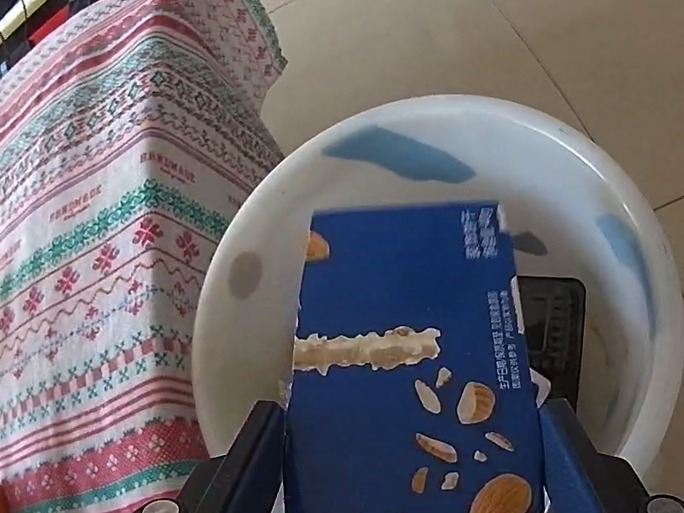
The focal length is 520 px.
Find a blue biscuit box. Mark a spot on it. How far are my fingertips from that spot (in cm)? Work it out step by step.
Where the fingertips would meet: pixel (417, 421), depth ≈ 12.9 cm
Blue biscuit box: pixel (411, 406), depth ≈ 11.1 cm
Forward = object depth − fingertip depth = 11.1 − 12.9 = -1.8 cm
Right of the fingertips ≈ -0.1 cm
Down from the fingertips ≈ -0.9 cm
Distance = √(forward² + right² + down²) = √((-1.8)² + (-0.1)² + (-0.9)²) = 2.0 cm
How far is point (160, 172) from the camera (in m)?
0.239
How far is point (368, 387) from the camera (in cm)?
11.2
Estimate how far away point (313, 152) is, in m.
0.210
